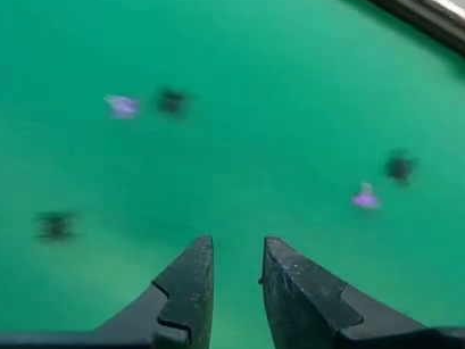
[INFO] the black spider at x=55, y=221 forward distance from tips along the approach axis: 19 centimetres
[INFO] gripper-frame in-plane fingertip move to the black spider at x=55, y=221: left by 14 centimetres, then down by 7 centimetres
